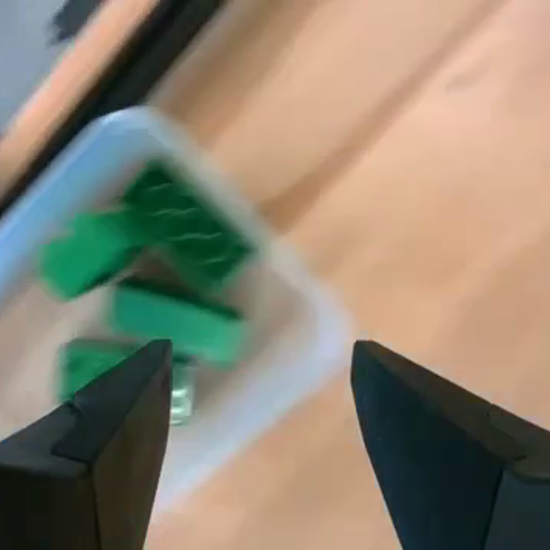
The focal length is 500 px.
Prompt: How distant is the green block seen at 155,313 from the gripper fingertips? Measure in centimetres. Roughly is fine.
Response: I'd put it at 12 cm.

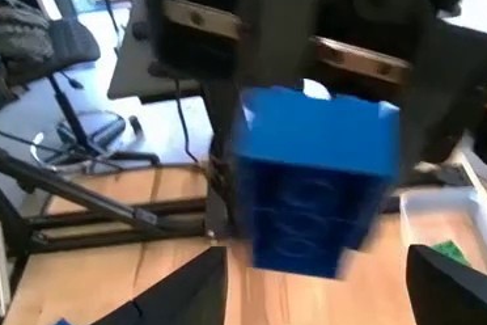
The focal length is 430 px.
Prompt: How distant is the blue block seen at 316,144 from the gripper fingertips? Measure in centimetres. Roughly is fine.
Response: I'd put it at 3 cm.

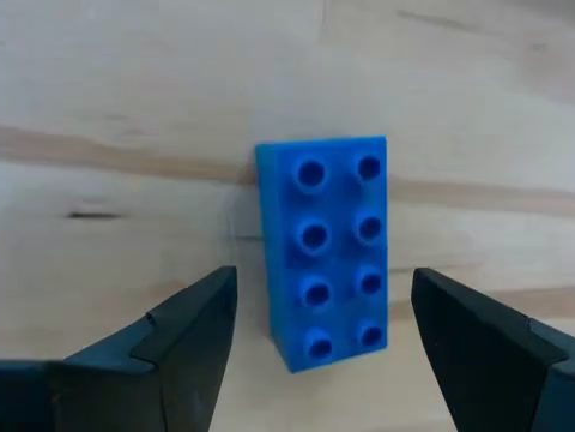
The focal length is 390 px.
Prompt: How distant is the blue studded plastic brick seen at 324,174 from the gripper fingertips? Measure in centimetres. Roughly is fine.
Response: I'd put it at 3 cm.

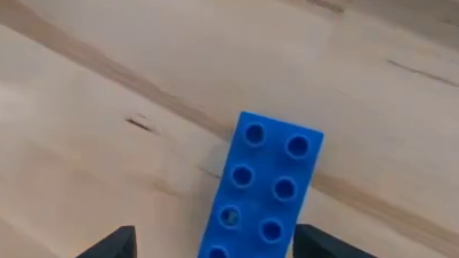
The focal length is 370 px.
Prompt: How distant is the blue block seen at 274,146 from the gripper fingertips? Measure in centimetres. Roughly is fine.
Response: I'd put it at 5 cm.

